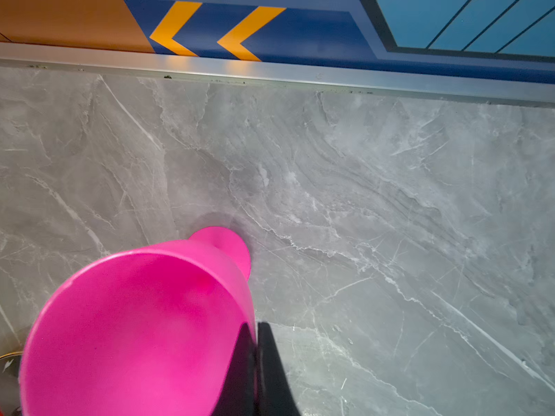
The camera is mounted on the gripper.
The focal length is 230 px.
> depth of the back wall strip near (255, 77)
Reply in plain English.
The distance from the camera to the back wall strip near (255, 77) is 11.0 inches.
> Looking at this photo, what's the depth of the spot at (329, 153)? Reply in plain English.
The spot at (329, 153) appears at a camera distance of 10.6 inches.
> For this image, determine the depth of the spot at (17, 45). Reply in plain English.
Relative to the camera, the spot at (17, 45) sits at a depth of 10.6 inches.
